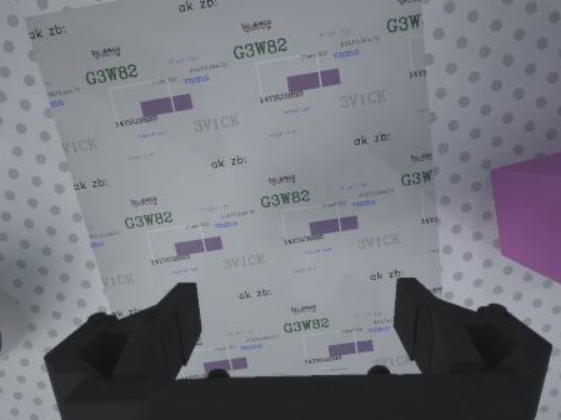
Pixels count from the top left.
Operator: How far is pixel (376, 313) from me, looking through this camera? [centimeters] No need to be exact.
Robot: 18
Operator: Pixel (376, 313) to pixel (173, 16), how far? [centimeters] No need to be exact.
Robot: 21
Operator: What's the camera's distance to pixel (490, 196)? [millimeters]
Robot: 165
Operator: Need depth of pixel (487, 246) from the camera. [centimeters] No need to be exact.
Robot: 17
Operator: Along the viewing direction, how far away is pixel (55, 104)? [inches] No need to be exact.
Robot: 7
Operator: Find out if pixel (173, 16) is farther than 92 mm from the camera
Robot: yes
